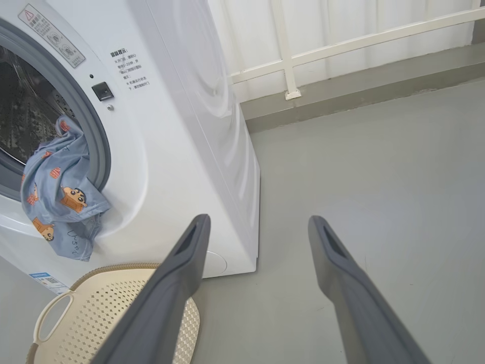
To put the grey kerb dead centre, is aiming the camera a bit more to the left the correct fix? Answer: No
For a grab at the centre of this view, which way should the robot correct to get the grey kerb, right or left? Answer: Right
